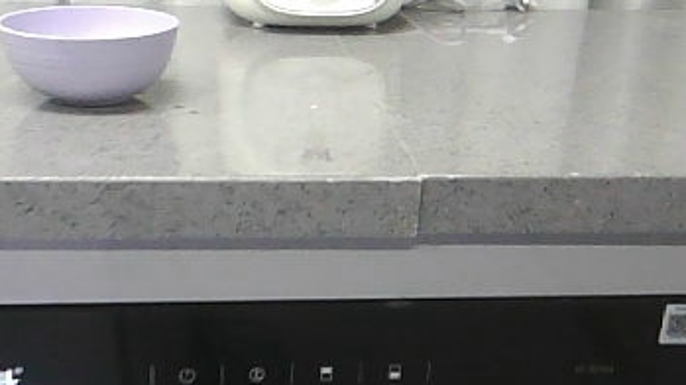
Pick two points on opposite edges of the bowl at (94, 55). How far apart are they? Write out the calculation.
True size ≈ 11.6 cm
Endpoints: (8, 55), (170, 55)
Size in pixels = 170 - 8 = 162 px
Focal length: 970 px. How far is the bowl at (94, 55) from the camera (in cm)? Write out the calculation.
Distance from the camera = focal length · true size / size in pixels = 970 · 11.6 / 162 = 69.5 cm
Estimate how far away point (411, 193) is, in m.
0.605
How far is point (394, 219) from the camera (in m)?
0.611
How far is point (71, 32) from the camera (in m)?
0.788
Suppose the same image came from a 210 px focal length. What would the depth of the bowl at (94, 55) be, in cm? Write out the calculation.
Distance from the camera = focal length · true size / size in pixels = 210 · 11.6 / 162 = 15.0 cm
